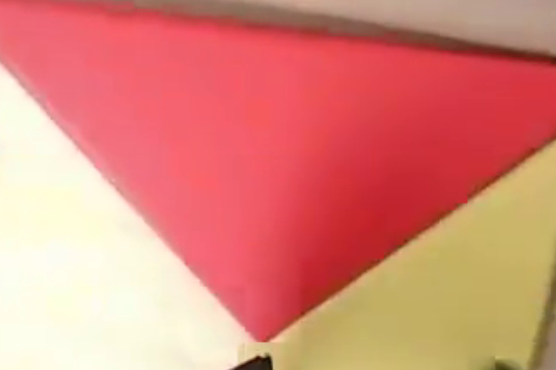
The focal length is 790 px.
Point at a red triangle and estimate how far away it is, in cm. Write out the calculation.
Location: (287, 155)
Edge pixels: (248, 329), (287, 29)
Size in the image = sqrt((287 - 248)**2 + (329 - 29)**2) = 303 px
True size ~ 4.7 cm
Distance = focal length * true size / size in the image = 790 * 4.7 / 303 = 12.3 cm
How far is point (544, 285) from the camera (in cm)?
12.5
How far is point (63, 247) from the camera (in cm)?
13.2
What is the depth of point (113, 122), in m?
0.116
